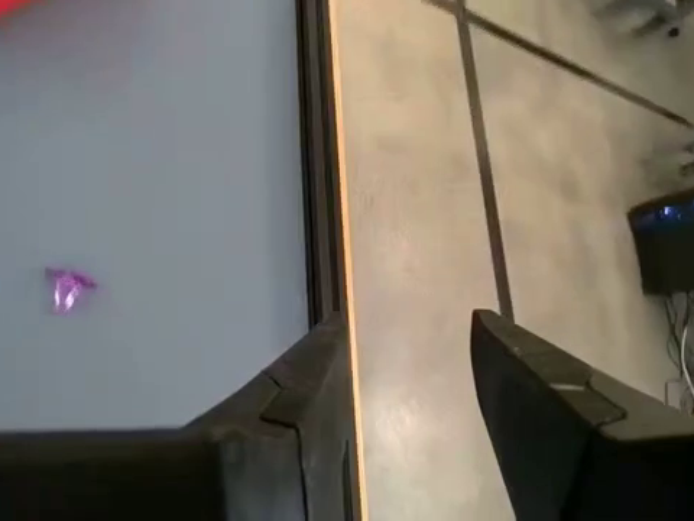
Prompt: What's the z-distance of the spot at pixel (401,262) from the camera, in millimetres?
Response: 1481 mm.

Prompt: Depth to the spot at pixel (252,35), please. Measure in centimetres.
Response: 34.6 cm.

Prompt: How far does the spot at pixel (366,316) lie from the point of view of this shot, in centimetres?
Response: 135.8 cm.

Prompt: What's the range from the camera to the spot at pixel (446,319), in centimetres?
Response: 153.5 cm.

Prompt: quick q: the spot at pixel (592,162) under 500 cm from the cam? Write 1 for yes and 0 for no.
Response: 1

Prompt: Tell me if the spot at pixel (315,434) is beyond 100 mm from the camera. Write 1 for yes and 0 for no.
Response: 0

